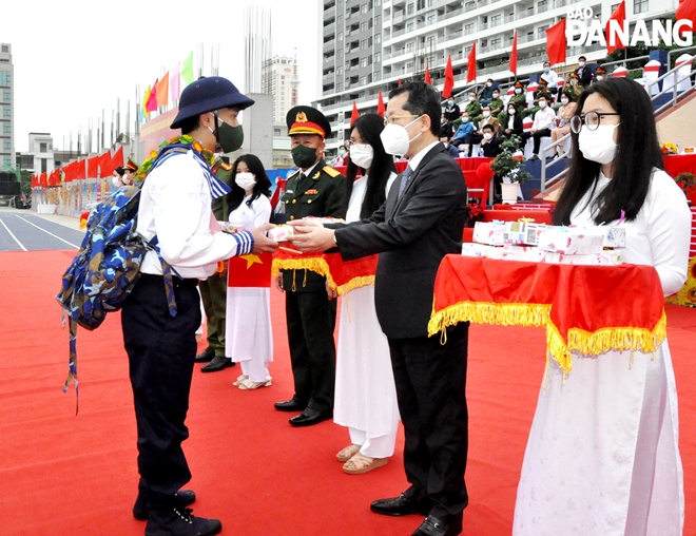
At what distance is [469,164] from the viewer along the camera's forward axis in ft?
33.6

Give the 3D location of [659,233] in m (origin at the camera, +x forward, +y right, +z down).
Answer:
(1.75, 0.84, -0.09)

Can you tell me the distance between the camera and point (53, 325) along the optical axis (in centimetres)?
634

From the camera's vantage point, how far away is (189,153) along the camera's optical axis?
7.09 feet

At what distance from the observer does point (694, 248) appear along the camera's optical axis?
21.0 ft

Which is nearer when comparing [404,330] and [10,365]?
[404,330]

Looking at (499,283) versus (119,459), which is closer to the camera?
(499,283)

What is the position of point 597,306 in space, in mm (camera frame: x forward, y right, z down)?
(1618, 619, 96)

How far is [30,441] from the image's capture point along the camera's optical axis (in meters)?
3.24

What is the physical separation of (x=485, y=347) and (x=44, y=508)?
11.2ft

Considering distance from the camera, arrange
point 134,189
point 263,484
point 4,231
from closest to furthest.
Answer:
1. point 134,189
2. point 263,484
3. point 4,231

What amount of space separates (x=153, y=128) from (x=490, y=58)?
97.4 ft

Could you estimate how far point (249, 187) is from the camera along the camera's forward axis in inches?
174

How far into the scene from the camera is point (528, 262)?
5.43 feet

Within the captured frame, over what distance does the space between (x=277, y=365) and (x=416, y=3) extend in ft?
173

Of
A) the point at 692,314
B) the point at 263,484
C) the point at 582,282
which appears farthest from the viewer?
the point at 692,314

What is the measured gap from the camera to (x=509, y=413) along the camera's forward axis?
3562mm

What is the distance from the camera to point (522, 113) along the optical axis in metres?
11.8

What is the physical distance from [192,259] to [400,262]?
27.7 inches

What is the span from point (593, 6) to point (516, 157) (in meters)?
34.0

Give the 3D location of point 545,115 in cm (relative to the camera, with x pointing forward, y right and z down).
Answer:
(1091, 331, -255)

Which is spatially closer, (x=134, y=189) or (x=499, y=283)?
(x=499, y=283)

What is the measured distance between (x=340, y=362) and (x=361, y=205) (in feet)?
2.47
